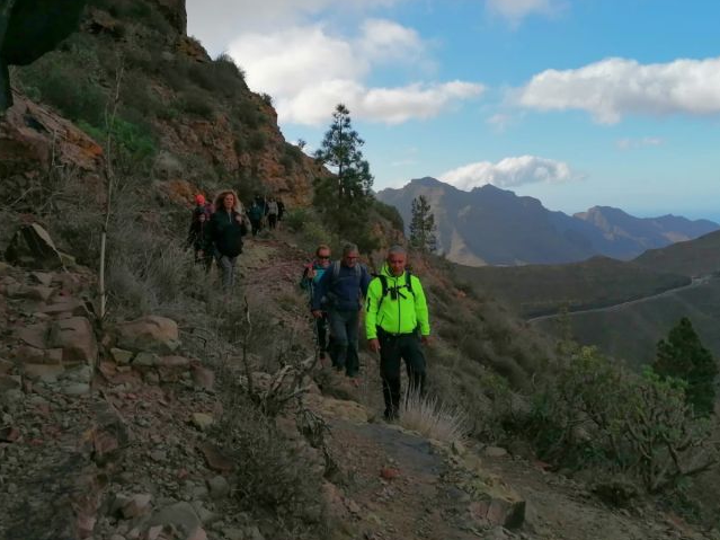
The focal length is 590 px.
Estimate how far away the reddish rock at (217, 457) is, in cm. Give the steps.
Edge pixels: (205, 441), (223, 473)
Real span ≈ 19.9 cm
Apparent span = √((223 − 205)² + (473 − 441)²) = 37 px
Distance = focal length × real span / apparent span = 590 × 19.9 / 37 = 317.3 cm
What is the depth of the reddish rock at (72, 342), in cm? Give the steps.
Edge pixels: (47, 339), (95, 339)
Real span ≈ 27.2 cm
Apparent span = 95 − 47 = 48 px
Distance = focal length × real span / apparent span = 590 × 27.2 / 48 = 334.3 cm
